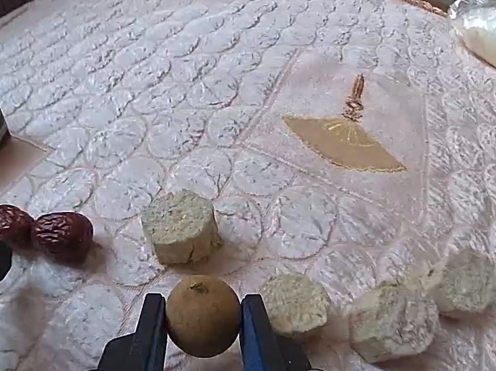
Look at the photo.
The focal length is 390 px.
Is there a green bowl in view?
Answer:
Nope.
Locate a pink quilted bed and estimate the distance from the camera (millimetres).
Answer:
column 192, row 91, 241mm
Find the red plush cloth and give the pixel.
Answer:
Red plush cloth not found.
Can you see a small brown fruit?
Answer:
Yep.
